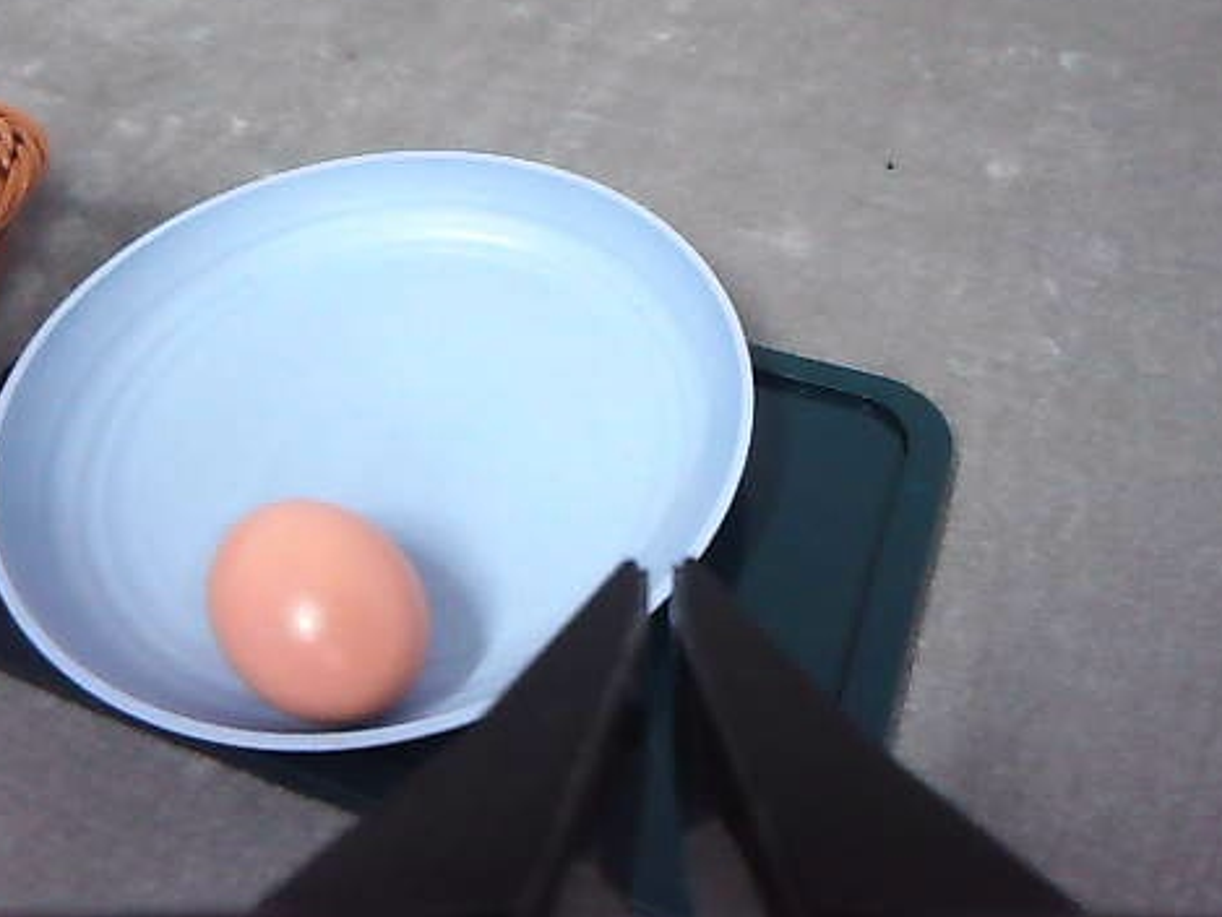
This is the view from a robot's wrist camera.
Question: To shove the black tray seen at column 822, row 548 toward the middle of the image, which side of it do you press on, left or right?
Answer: right

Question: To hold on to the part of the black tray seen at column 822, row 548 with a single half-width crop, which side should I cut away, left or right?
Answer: left

